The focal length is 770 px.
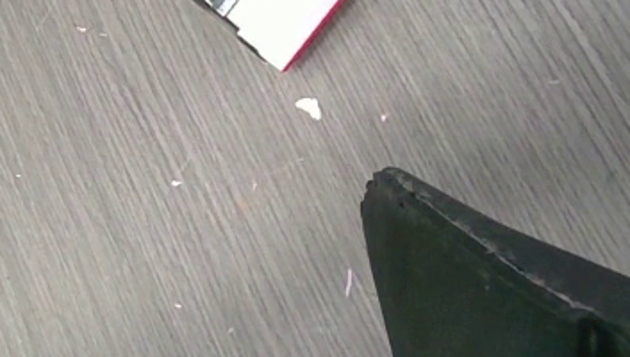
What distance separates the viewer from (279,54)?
11.01 inches

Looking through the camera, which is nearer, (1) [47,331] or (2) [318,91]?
(2) [318,91]

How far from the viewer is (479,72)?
0.910 feet

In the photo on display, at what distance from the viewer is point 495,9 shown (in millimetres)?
274

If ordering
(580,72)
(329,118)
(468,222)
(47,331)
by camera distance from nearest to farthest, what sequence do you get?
(468,222) → (580,72) → (329,118) → (47,331)

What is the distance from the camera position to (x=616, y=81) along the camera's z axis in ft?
0.878

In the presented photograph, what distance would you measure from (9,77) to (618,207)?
24.2 centimetres

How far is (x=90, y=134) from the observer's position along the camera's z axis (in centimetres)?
31.9

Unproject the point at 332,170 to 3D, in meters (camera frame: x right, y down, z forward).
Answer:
(0.005, -0.003, 0.294)

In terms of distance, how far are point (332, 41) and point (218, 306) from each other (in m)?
0.112

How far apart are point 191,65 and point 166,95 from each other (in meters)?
0.016

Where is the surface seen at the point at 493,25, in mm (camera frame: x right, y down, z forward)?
(59, -52, 275)

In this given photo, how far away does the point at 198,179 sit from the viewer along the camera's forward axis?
307mm

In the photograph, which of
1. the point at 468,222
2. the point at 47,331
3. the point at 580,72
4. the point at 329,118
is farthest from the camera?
the point at 47,331

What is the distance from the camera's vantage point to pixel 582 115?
0.889ft

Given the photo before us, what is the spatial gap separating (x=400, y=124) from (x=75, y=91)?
0.136m

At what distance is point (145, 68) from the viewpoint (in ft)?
1.014

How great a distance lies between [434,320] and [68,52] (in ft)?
0.792

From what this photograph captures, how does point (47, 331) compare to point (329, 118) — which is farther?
point (47, 331)

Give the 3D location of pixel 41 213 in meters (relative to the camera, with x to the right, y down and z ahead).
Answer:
(-0.120, 0.016, 0.328)

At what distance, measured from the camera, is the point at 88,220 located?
1.057 ft

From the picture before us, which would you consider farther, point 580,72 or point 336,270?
point 336,270

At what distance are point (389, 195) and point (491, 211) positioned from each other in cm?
14.8
